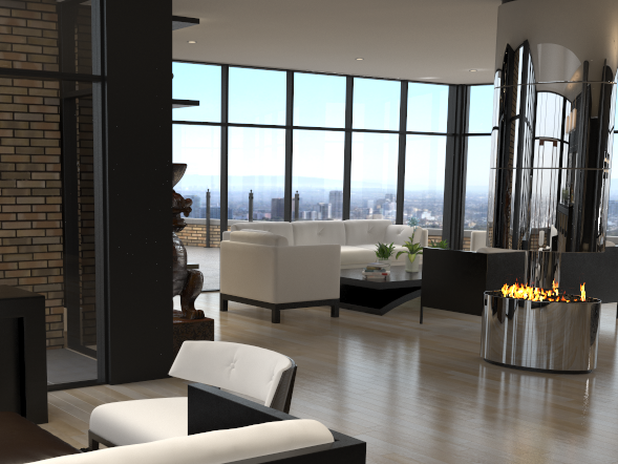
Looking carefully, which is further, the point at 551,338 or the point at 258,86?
the point at 258,86

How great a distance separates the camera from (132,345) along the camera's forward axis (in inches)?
245

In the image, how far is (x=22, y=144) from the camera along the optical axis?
579 cm

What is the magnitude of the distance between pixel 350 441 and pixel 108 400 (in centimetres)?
369

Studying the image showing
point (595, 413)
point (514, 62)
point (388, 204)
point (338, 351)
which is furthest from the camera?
point (388, 204)

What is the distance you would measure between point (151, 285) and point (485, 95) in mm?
8532

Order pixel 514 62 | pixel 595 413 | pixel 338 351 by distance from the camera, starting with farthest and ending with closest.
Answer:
pixel 338 351
pixel 514 62
pixel 595 413

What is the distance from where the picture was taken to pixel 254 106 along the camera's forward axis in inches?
459

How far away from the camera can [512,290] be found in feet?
23.6

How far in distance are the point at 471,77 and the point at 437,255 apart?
457cm

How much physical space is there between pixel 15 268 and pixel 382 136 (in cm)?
791

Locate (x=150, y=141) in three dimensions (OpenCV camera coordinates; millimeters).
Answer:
(-1063, -605, 6233)

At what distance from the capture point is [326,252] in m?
9.30

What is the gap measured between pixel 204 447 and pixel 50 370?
415 cm

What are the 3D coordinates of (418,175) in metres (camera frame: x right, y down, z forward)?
(1.54, -0.78, 13.48)

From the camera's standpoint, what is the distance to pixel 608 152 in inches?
269

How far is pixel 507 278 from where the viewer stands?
7.31m

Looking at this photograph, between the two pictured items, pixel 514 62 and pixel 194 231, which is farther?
pixel 194 231

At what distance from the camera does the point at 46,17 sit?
5.85m

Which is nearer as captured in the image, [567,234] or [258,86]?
[567,234]

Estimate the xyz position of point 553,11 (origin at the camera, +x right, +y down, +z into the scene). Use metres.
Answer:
(1.68, -1.52, 6.78)

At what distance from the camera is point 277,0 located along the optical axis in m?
7.29

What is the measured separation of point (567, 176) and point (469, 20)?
208 centimetres
